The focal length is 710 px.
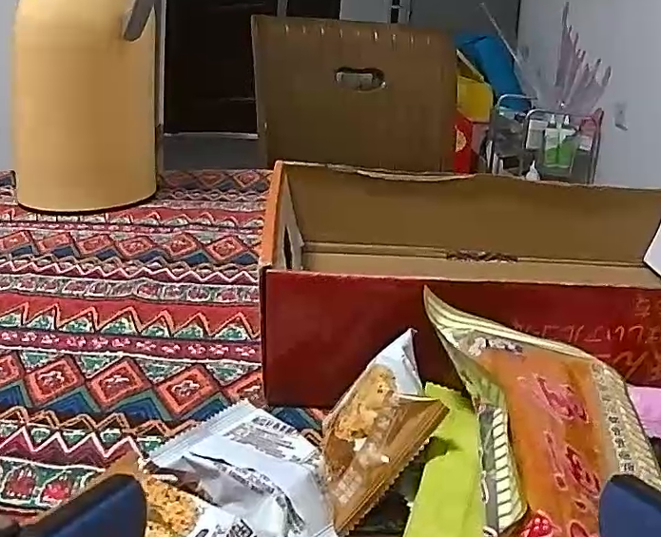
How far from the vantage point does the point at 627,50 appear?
1.916 meters

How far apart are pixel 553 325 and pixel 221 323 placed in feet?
0.647

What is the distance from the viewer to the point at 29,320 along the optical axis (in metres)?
0.413

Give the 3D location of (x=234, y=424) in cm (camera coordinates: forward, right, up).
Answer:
(29.7, -4.1, -6.6)

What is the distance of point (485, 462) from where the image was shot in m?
0.217

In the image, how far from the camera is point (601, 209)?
21.38 inches

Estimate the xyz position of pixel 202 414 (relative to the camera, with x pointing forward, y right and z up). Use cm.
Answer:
(32.8, -6.1, -6.9)

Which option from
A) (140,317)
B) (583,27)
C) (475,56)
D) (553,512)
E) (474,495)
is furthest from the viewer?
(475,56)

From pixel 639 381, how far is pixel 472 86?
2524 mm

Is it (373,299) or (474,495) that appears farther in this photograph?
(373,299)

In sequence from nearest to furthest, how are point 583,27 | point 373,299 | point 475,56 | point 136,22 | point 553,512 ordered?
point 553,512, point 373,299, point 136,22, point 583,27, point 475,56

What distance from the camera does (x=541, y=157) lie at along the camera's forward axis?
2059 mm

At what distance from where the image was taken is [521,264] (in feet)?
1.803

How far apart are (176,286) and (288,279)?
7.01 inches

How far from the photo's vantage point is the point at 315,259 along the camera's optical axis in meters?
0.527

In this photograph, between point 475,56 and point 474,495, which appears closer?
point 474,495

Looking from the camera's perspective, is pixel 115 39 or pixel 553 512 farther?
pixel 115 39

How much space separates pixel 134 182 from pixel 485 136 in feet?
6.765

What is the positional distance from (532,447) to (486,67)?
107.02 inches

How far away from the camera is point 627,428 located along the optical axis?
0.243 m

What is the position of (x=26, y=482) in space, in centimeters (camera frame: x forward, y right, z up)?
(27.0, -12.9, -8.8)

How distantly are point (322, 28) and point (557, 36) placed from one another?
5.194 feet

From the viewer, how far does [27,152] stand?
2.011 ft
